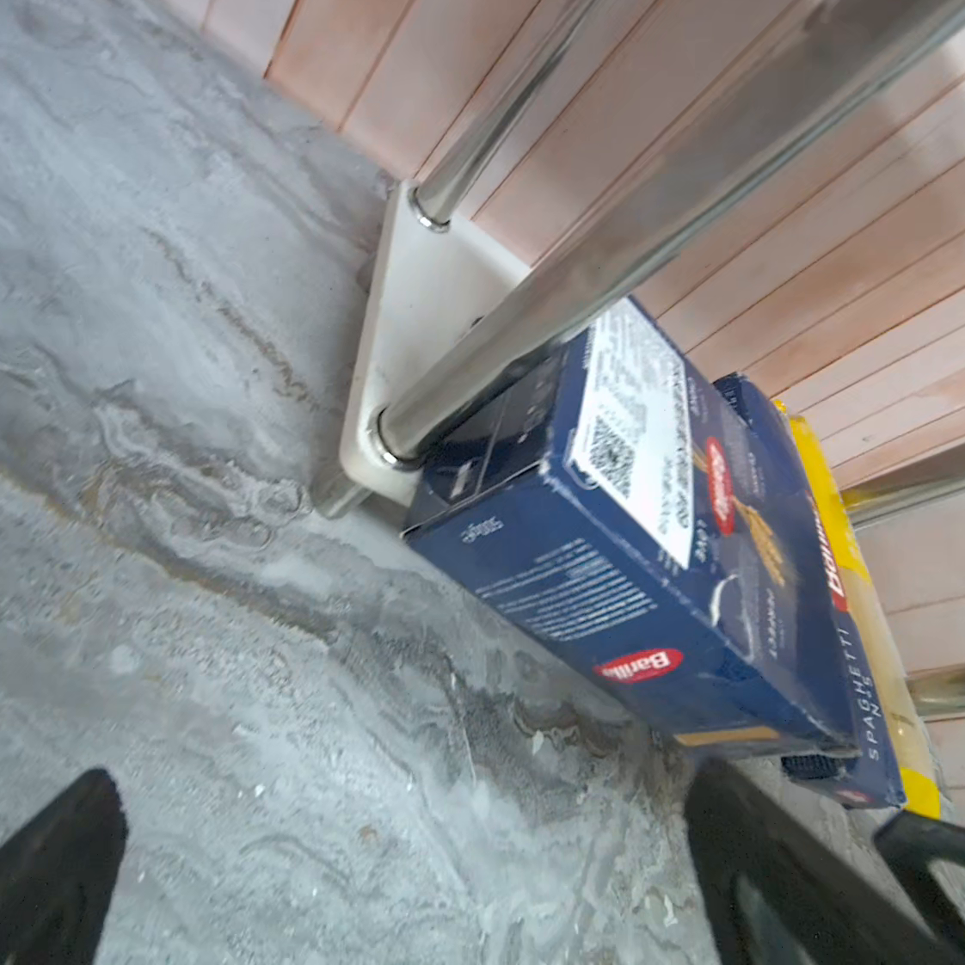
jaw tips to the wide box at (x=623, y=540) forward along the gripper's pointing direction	0.09m
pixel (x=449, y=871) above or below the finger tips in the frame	below
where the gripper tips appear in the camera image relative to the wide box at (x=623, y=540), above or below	below
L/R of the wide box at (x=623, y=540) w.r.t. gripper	right
